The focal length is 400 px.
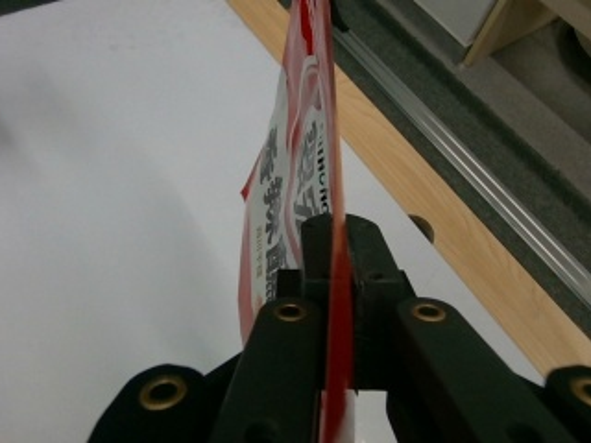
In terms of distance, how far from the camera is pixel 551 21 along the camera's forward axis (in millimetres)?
1605

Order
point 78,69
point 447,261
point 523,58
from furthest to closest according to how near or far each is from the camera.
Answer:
point 523,58
point 78,69
point 447,261

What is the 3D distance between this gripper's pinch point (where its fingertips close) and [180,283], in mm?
323

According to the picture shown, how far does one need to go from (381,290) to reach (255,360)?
29 millimetres

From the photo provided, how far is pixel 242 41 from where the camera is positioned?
56.6 centimetres

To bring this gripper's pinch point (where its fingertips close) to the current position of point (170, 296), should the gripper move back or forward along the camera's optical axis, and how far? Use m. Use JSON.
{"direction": "forward", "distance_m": 0.286}

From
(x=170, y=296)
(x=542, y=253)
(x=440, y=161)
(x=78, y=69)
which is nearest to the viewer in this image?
(x=170, y=296)

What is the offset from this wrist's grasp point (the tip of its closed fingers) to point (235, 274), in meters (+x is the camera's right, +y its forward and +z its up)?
(-0.072, 0.302, -0.048)

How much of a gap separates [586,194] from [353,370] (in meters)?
1.50

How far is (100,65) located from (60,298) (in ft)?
1.01

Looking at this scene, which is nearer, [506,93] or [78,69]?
[78,69]

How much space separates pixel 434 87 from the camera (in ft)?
4.61

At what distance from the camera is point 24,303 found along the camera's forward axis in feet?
1.25

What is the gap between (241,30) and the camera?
57.6 centimetres

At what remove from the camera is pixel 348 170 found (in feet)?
1.58

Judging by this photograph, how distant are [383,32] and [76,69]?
1282mm

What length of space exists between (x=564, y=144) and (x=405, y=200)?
1.17 metres

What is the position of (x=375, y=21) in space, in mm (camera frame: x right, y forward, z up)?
(311, 1538, 774)

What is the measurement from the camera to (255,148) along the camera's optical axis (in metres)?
0.49

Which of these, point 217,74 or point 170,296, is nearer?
point 170,296

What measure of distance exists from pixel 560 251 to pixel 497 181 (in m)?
0.27

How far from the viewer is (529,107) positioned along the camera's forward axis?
4.597ft

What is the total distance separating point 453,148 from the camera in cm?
129.7

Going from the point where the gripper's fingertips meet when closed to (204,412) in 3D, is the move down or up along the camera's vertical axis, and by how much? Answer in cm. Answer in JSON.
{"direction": "down", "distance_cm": 2.0}

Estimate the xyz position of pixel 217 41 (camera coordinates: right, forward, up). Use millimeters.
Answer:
(-110, 561, 252)

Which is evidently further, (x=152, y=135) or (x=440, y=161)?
(x=440, y=161)

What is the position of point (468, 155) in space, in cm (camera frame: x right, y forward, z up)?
(56.0, 128.8, 21.2)
